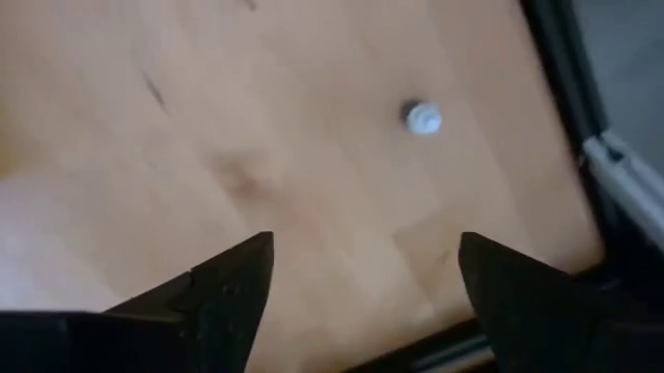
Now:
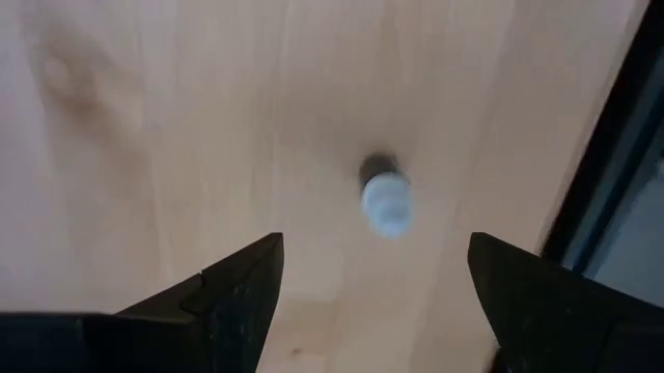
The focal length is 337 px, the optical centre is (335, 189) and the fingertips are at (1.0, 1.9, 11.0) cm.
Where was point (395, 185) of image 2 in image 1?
[423, 105]
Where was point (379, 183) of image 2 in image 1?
[414, 111]
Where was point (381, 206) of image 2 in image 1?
[420, 119]
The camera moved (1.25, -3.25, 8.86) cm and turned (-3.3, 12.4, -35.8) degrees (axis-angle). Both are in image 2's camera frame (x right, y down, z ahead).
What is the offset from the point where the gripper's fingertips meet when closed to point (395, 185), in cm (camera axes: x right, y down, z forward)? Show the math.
Match in image 1: (423, 105)
Lens distortion: small
Corrected for the turn = (423, 105) rotated by (3.3, -12.4, 35.8) degrees = (390, 133)
Disparity in y = 133 - 185 = -52 px
Pixels from centre = 133 - 189 = -56 px
Depth = (focal length * move down - pixels from centre * move ahead) / disparity = (337 * (-3.25) - (-56) * 8.86) / (-52) = (-1095.25 - (-496.16)) / (-52) = -599.09 / (-52) = 11.5 cm
Right of the camera = (x - centre x) * depth / focal length = (395 - 335) * 11.5 / 337 = 2.0 cm
Down from the camera = (y - centre y) * depth / focal length = (185 - 189) * 11.5 / 337 = -0.1 cm
Offset = (right, down, depth) - fingertips = (2.0, -0.1, 11.5) - (1.0, 1.9, 11.0) = (1.0, -2.0, 0.5) cm
Between the fingers? maybe
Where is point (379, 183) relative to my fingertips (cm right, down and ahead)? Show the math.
Match in image 1: (414, 111)
Lens distortion: small
Corrected for the turn = (414, 111) rotated by (3.3, -12.4, 35.8) degrees = (380, 133)
Disparity in y = 133 - 183 = -50 px
Pixels from centre = 133 - 189 = -56 px
Depth = (focal length * move down - pixels from centre * move ahead) / disparity = (337 * (-3.25) - (-56) * 8.86) / (-50) = (-1095.25 - (-496.16)) / (-50) = -599.09 / (-50) = 12.0 cm
Right of the camera = (x - centre x) * depth / focal length = (379 - 335) * 12.0 / 337 = 1.6 cm
Down from the camera = (y - centre y) * depth / focal length = (183 - 189) * 12.0 / 337 = -0.2 cm
Offset = (right, down, depth) - fingertips = (1.6, -0.2, 12.0) - (1.0, 1.9, 11.0) = (0.6, -2.1, 1.0) cm
Between the fingers? no
